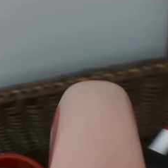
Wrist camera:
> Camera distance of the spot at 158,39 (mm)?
440 mm
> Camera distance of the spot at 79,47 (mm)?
436 mm
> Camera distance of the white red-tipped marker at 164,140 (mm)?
444 mm
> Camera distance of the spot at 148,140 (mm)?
459 mm
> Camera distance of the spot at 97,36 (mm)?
423 mm
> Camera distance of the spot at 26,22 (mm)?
389 mm
